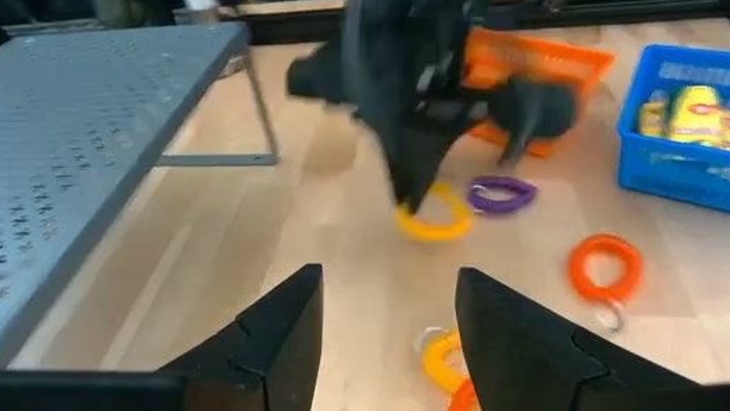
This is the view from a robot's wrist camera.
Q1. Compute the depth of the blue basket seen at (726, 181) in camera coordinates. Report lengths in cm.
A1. In camera coordinates, the blue basket has a depth of 32.2 centimeters.

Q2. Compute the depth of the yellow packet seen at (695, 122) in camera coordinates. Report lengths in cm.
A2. In camera coordinates, the yellow packet seen at (695, 122) has a depth of 36.0 centimeters.

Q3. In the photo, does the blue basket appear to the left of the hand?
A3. nope

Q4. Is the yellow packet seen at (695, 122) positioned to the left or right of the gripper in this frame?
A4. The yellow packet seen at (695, 122) lies to the gripper's right.

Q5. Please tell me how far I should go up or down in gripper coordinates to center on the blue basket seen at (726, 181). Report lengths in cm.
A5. The up/down offset of the blue basket seen at (726, 181) from the tool axis, in the gripper's frame, is 3.8 centimeters down.

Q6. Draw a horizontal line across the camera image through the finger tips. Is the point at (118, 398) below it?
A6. Yep.

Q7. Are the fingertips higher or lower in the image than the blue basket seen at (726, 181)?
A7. In the image, the fingertips appear lower than the blue basket seen at (726, 181).

